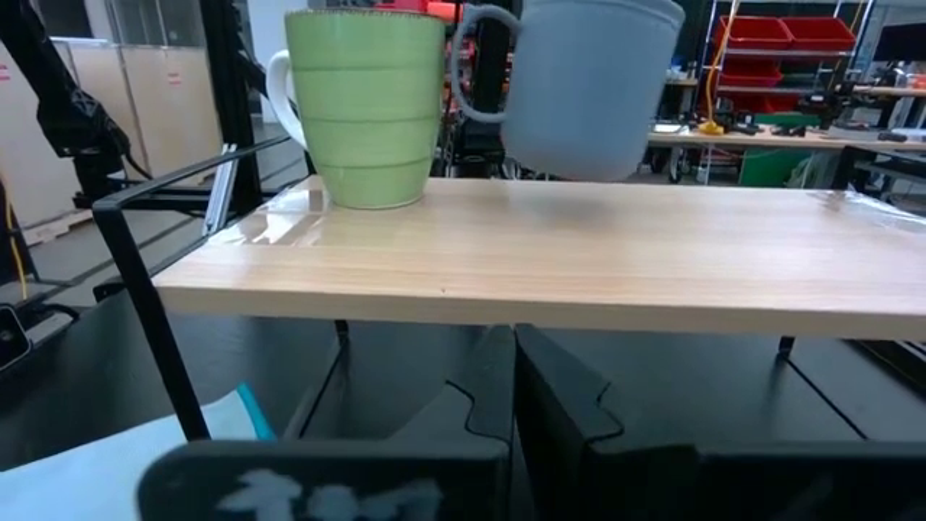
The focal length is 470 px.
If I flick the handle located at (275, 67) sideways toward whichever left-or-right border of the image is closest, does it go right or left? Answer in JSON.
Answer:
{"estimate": "left"}
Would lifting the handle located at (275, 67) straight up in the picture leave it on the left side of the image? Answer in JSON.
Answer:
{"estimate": "yes"}
